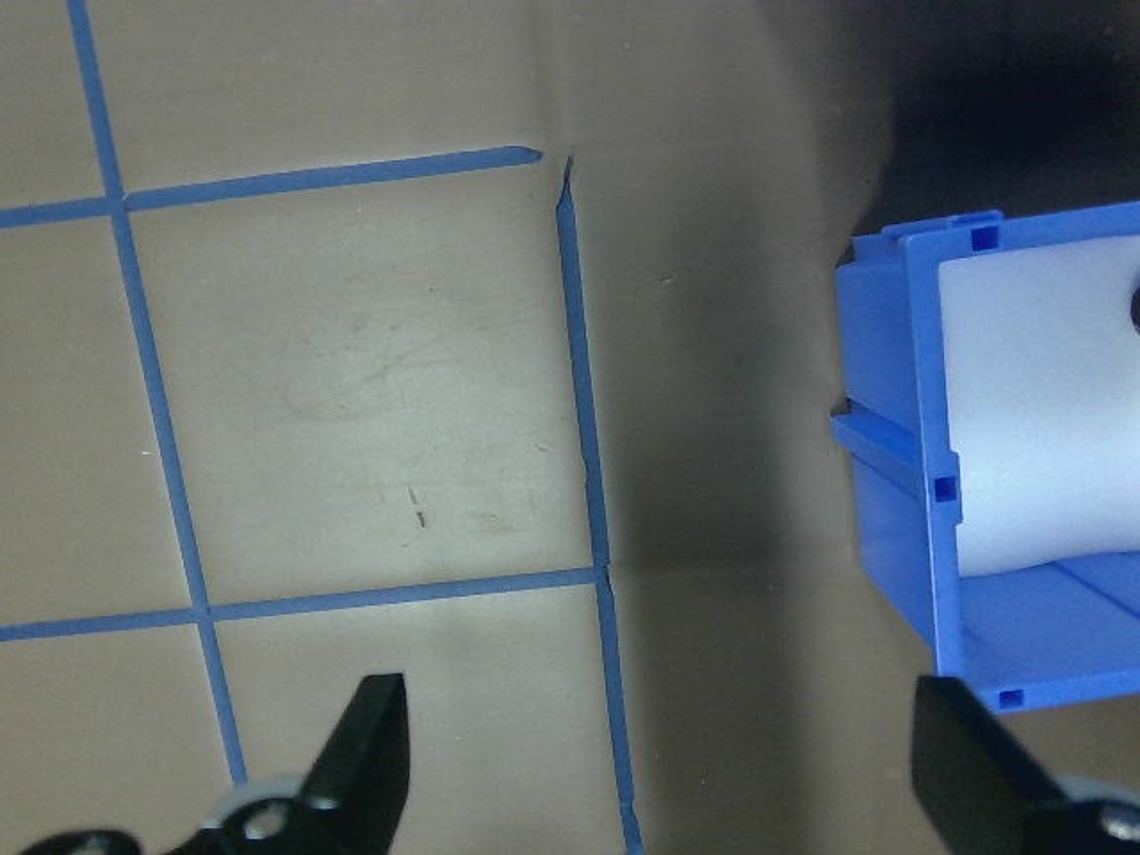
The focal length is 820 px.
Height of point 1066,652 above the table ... 9 centimetres.
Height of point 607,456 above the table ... 0 centimetres.
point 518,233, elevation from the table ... 0 centimetres.
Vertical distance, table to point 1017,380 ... 2 centimetres.
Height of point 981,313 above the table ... 2 centimetres.
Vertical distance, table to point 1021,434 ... 2 centimetres.
